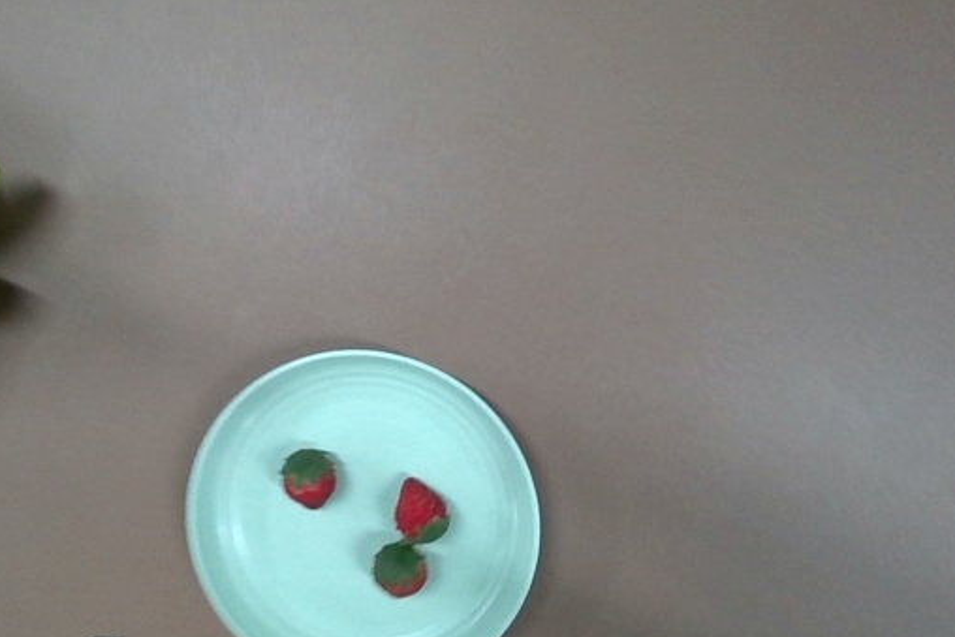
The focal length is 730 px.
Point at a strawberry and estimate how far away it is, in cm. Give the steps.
Pixel: (309, 472)
Edge pixels: (308, 450), (308, 506)
Apparent span = 506 - 450 = 56 px
True span ≈ 3.1 cm
Distance = focal length × true span / apparent span = 730 × 3.1 / 56 = 40.4 cm
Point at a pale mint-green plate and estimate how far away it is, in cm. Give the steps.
Pixel: (282, 566)
Edge pixels: (187, 522), (538, 522)
Apparent span = 538 - 187 = 351 px
True span ≈ 19.9 cm
Distance = focal length × true span / apparent span = 730 × 19.9 / 351 = 41.4 cm
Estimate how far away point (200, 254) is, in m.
0.422
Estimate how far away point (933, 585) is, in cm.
39.8
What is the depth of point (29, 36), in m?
0.414
